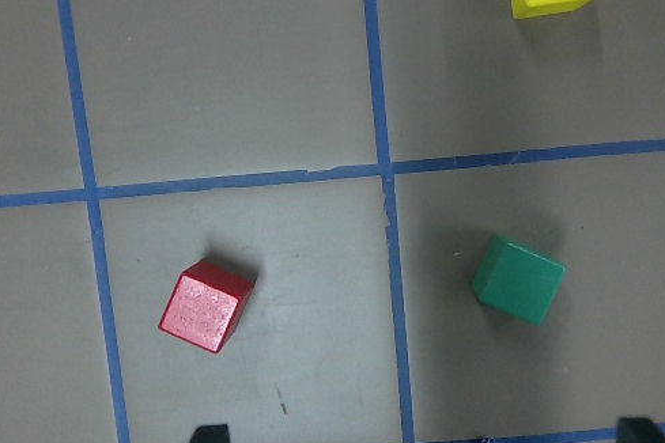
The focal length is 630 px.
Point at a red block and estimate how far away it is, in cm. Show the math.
Location: (210, 295)
Endpoints: (190, 341), (222, 269)
Size in the image = sqrt((222 - 190)^2 + (341 - 269)^2) = 79 px
Real size: about 6.2 cm
Depth = focal length * real size / size in the image = 630 * 6.2 / 79 = 49.4 cm
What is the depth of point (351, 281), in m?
0.52
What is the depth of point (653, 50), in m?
0.49
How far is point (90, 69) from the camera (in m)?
0.50
